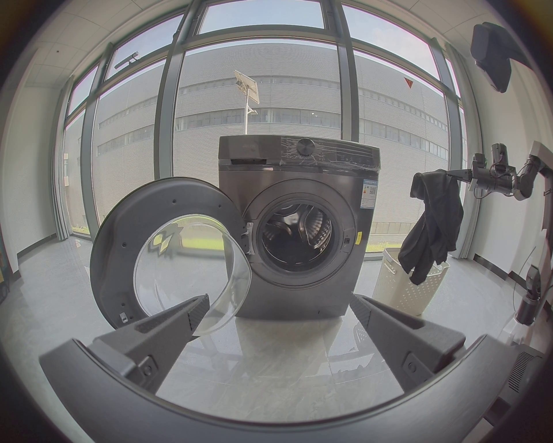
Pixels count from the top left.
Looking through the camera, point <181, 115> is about 98.1 cm away.
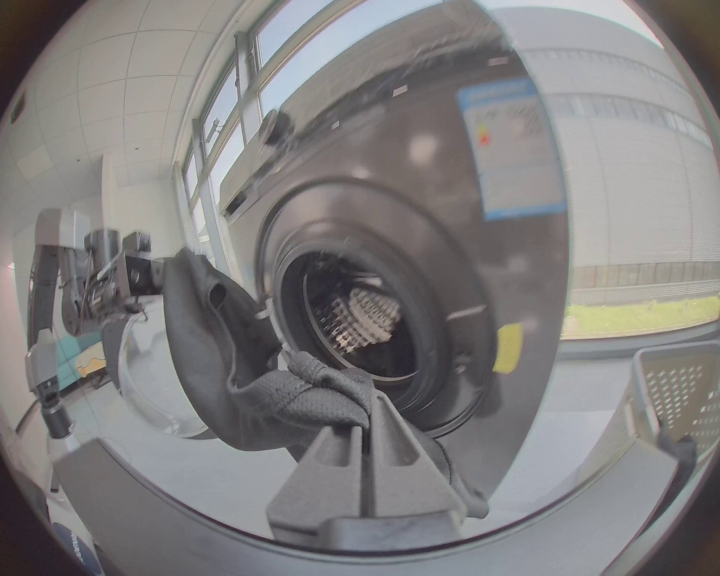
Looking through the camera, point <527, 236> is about 12.1 cm away.
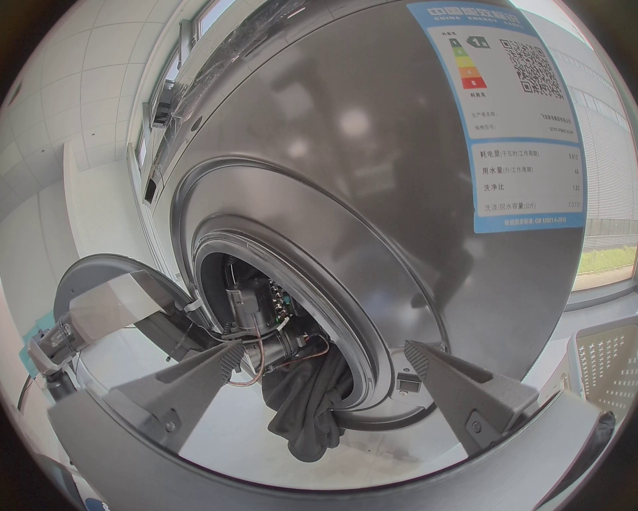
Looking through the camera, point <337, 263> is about 10.5 cm away.
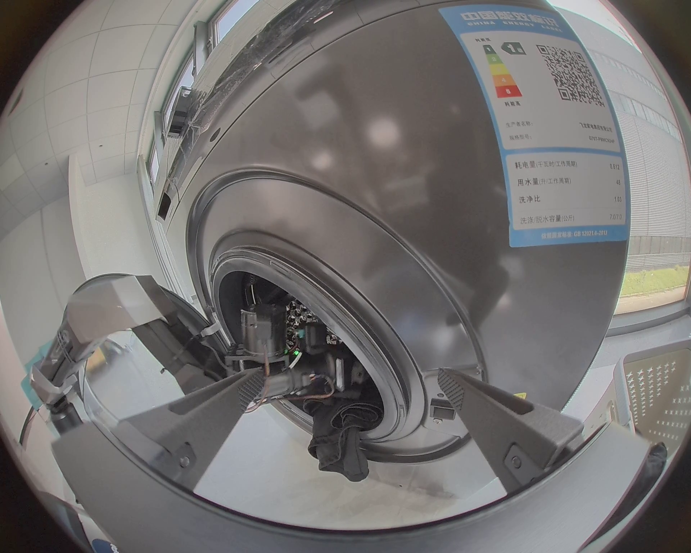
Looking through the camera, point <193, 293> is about 32.3 cm away.
